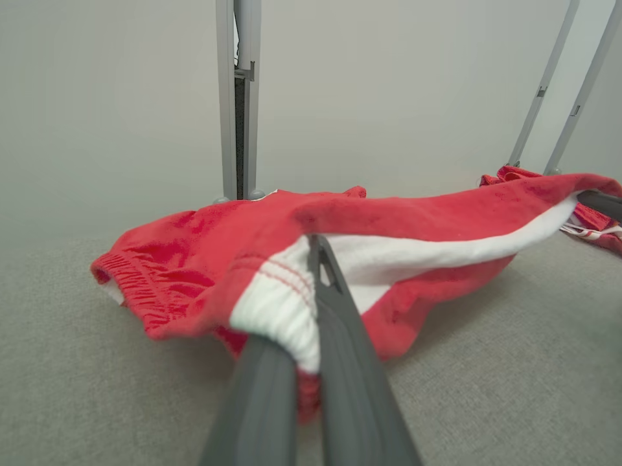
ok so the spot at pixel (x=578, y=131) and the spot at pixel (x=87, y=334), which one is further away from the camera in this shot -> the spot at pixel (x=578, y=131)
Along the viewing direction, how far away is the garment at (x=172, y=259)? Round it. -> 21cm
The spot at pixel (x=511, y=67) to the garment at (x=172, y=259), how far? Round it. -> 110cm
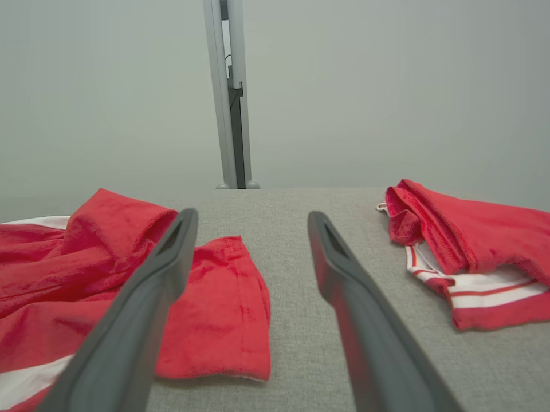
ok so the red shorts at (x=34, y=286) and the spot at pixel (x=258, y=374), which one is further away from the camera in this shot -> the red shorts at (x=34, y=286)
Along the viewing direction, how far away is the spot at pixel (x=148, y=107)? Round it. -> 72cm
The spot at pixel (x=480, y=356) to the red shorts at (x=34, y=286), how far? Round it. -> 33cm
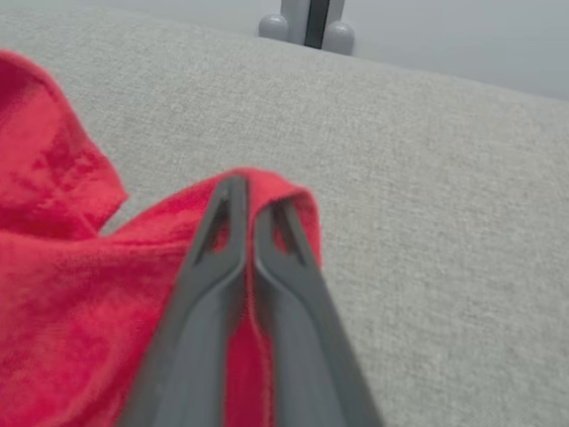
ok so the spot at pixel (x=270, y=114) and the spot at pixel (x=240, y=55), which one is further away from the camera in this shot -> the spot at pixel (x=240, y=55)
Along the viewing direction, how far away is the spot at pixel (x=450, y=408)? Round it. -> 15cm
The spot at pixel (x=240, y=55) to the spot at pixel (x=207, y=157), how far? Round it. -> 12cm
